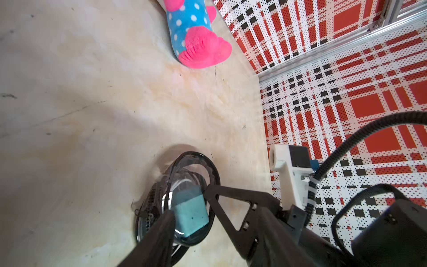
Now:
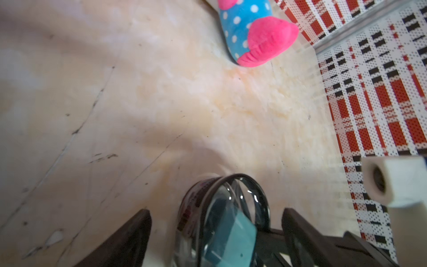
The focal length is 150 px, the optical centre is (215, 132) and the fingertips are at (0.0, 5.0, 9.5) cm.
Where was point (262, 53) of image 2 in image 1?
[196, 54]
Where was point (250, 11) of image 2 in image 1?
[190, 19]
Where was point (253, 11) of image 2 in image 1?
[193, 20]
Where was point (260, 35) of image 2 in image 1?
[194, 38]
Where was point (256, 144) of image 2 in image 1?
[187, 133]
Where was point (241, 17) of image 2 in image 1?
[182, 21]
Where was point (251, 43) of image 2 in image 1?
[187, 43]
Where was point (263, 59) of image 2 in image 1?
[198, 60]
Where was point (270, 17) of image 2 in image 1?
[203, 27]
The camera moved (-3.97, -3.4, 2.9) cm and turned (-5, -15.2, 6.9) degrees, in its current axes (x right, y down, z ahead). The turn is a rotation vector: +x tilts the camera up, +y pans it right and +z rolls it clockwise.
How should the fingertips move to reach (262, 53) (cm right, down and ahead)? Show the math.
Match in image 1: (196, 54)
Lens distortion: small
Corrected for the turn = (196, 54) rotated by (5, 15.2, -6.9) degrees = (225, 38)
Shift in x = 225 - 262 = -37 px
Pixels from centre = 225 - 215 = 10 px
Depth = (focal length · move right - pixels from centre · move ahead) / shift = (150 · (-3.97) - 10 · 2.9) / (-37) = (-595.5 - 29) / (-37) = -624.5 / (-37) = 16.9 cm
Right of the camera ≈ 5.3 cm
Down from the camera ≈ -8.3 cm
From the fingertips = (right, down, depth) - fingertips = (5.3, -8.3, 16.9) - (0.0, 5.0, 9.5) = (5.3, -13.3, 7.4) cm
Is that point where the fingertips would close? no
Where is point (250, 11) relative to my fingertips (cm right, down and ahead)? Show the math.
Match in image 1: (190, 19)
Lens distortion: small
Corrected for the turn = (190, 19) rotated by (5, 15.2, -6.9) degrees = (215, 2)
Shift in x = 215 - 250 = -35 px
Pixels from centre = 215 - 215 = 0 px
Depth = (focal length · move right - pixels from centre · move ahead) / shift = (150 · (-3.97) - 0 · 2.9) / (-35) = (-595.5 - 0) / (-35) = -595.5 / (-35) = 17.0 cm
Right of the camera ≈ 3.9 cm
Down from the camera ≈ -12.8 cm
From the fingertips = (right, down, depth) - fingertips = (3.9, -12.8, 17.0) - (0.0, 5.0, 9.5) = (3.9, -17.8, 7.5) cm
Is that point where the fingertips would close? no
